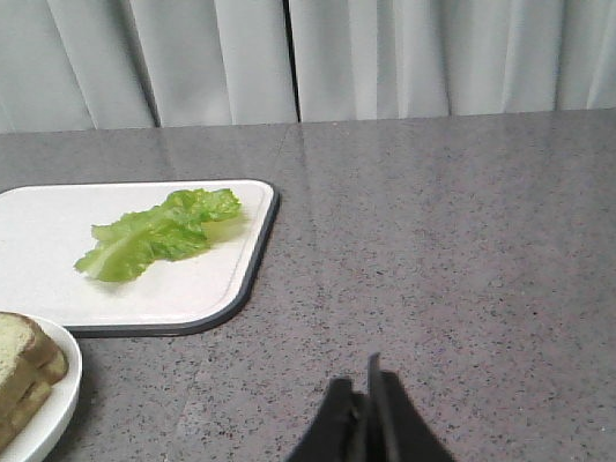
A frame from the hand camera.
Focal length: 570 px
**Question:** How far is the bread from my fingertips? Tell me briefly.
**Answer:** I estimate 306 mm.

**Question:** How far is the lettuce from my fingertips? Tell me briefly.
**Answer:** I estimate 431 mm.

